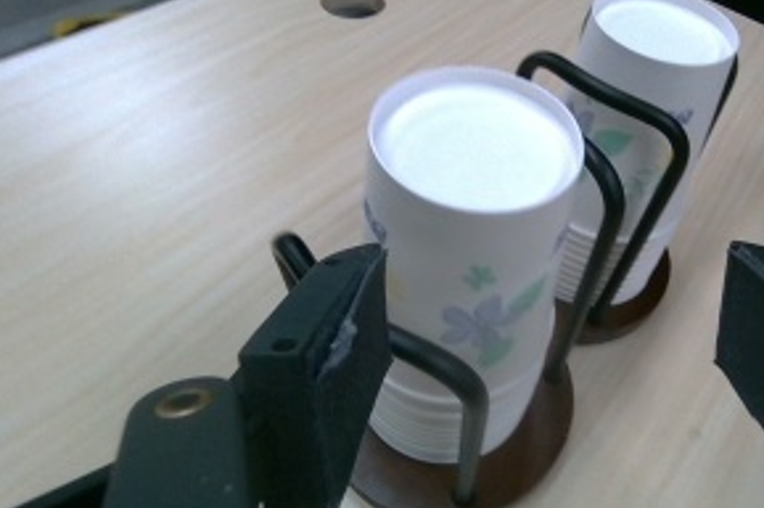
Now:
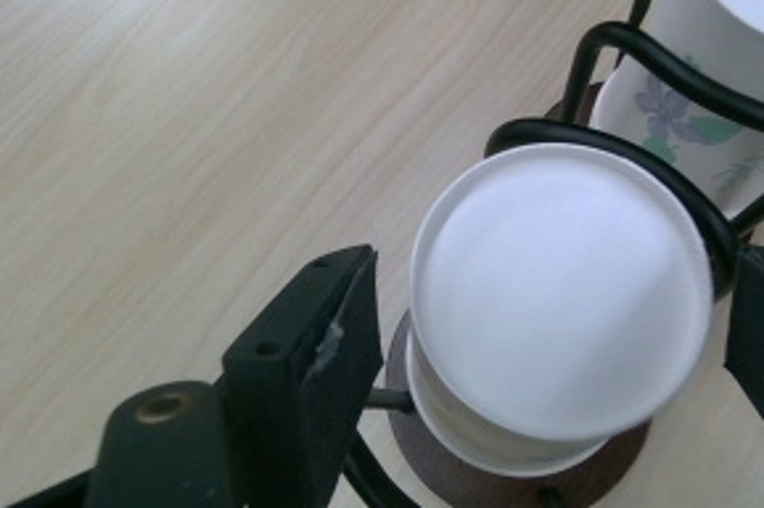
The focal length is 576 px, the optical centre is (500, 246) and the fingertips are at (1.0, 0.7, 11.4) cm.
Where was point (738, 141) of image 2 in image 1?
[631, 152]
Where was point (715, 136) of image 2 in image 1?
[614, 147]
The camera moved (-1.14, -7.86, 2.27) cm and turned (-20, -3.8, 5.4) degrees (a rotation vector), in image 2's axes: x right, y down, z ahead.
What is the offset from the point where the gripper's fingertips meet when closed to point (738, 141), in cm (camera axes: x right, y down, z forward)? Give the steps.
Match in image 1: (631, 152)
Lens distortion: small
Corrected for the turn = (631, 152) rotated by (20, 3.8, -5.4) degrees = (672, -98)
Parallax in y = -98 - 141 = -239 px
Pixels from centre = -98 - 246 = -344 px
Depth = (focal length * move down - pixels from centre * move ahead) / parallax = (576 * (-7.86) - (-344) * 2.27) / (-239) = (-4527.36 - (-780.88)) / (-239) = -3746.48 / (-239) = 15.7 cm
Right of the camera = (x - centre x) * depth / focal length = (738 - 500) * 15.7 / 576 = 6.5 cm
Down from the camera = (y - centre y) * depth / focal length = (141 - 246) * 15.7 / 576 = -2.9 cm
From the fingertips = (right, down, depth) - fingertips = (6.5, -2.9, 15.7) - (1.0, 0.7, 11.4) = (5.5, -3.6, 4.3) cm
Between the fingers? no
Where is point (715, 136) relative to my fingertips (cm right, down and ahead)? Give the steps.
Match in image 1: (614, 147)
Lens distortion: small
Corrected for the turn = (614, 147) rotated by (20, 3.8, -5.4) degrees = (652, -102)
Parallax in y = -102 - 136 = -238 px
Pixels from centre = -102 - 246 = -348 px
Depth = (focal length * move down - pixels from centre * move ahead) / parallax = (576 * (-7.86) - (-348) * 2.27) / (-238) = (-4527.36 - (-789.96)) / (-238) = -3737.4 / (-238) = 15.7 cm
Right of the camera = (x - centre x) * depth / focal length = (715 - 500) * 15.7 / 576 = 5.9 cm
Down from the camera = (y - centre y) * depth / focal length = (136 - 246) * 15.7 / 576 = -3.0 cm
From the fingertips = (right, down, depth) - fingertips = (5.9, -3.0, 15.7) - (1.0, 0.7, 11.4) = (4.9, -3.7, 4.3) cm
Between the fingers? no
